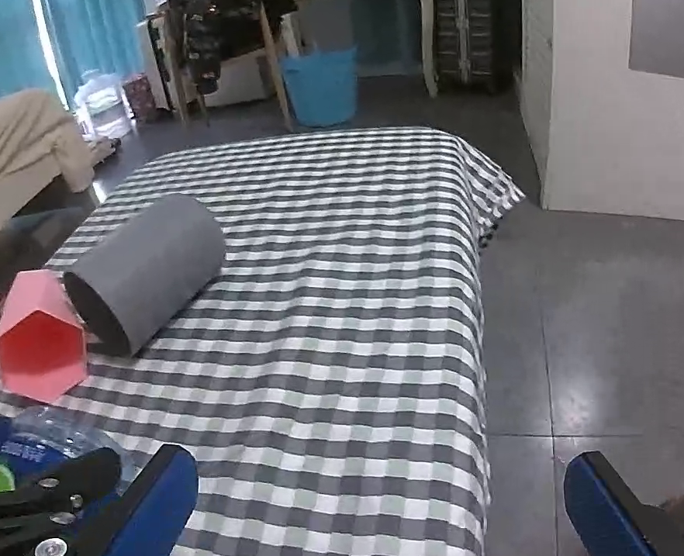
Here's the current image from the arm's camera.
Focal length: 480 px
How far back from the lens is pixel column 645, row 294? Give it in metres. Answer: 0.945 metres
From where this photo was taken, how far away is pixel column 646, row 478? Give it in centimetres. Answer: 61.7 centimetres
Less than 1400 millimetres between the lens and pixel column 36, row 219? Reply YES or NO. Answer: NO
